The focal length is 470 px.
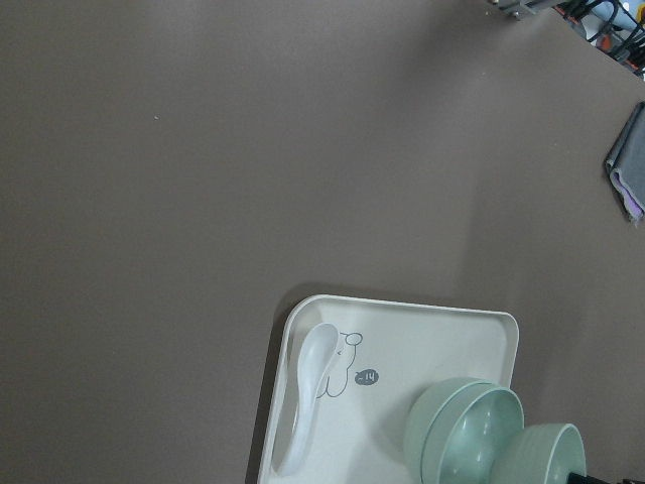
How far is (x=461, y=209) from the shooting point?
1.645 ft

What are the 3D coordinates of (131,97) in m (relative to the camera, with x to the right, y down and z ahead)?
(-0.136, -0.105, 0.332)

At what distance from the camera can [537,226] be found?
0.567 m

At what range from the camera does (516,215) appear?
54.6cm

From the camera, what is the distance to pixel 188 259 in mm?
364

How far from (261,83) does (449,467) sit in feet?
1.386

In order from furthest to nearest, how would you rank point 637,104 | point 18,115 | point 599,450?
point 599,450, point 637,104, point 18,115

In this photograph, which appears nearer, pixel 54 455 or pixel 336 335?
pixel 54 455

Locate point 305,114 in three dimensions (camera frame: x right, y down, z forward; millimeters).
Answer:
(-15, -111, 400)

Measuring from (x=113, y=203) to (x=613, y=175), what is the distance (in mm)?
614

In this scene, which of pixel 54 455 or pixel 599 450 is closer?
pixel 54 455

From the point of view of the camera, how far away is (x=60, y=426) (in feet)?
1.085

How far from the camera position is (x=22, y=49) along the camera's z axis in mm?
298

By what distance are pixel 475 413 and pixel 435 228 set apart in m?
0.201

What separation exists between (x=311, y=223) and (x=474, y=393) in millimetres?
222

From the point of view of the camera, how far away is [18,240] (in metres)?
0.307

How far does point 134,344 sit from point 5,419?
0.093 metres

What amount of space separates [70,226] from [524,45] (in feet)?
1.617

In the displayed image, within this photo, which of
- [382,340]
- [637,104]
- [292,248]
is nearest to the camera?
[292,248]

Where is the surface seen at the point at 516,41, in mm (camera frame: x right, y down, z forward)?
(213, -224, 515)

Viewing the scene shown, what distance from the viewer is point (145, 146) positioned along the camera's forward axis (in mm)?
340

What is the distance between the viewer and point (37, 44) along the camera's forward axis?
0.302 m

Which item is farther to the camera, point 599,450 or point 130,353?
point 599,450
